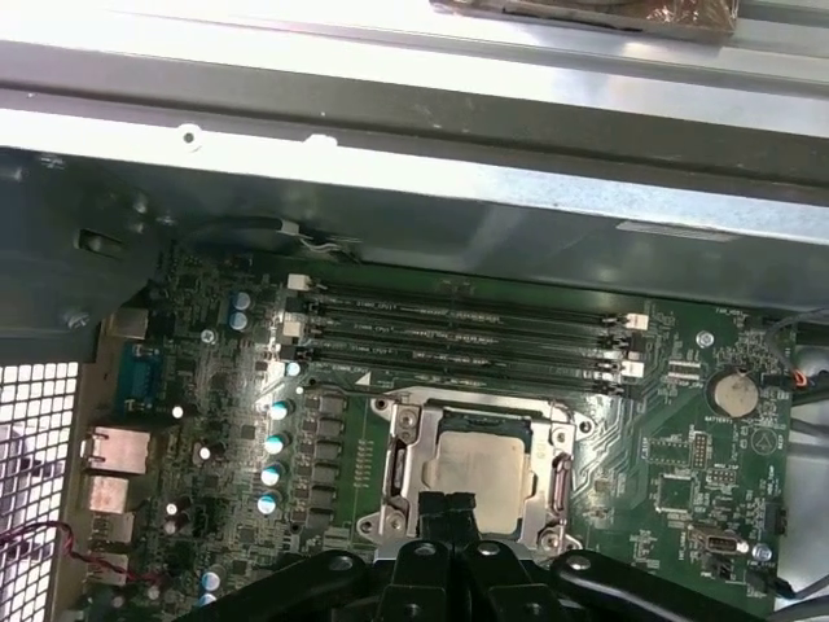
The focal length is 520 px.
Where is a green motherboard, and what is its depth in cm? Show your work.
Pixel: (268, 366)
Endpoints: (152, 435), (784, 460)
Span in the image = √((784 - 152)² + (460 - 435)²) = 632 px
Actual span ≈ 28.2 cm
Depth = focal length × actual span / span in the image = 520 × 28.2 / 632 = 23.2 cm
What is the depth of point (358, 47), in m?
0.269
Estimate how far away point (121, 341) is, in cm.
22.0
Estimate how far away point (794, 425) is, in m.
0.248
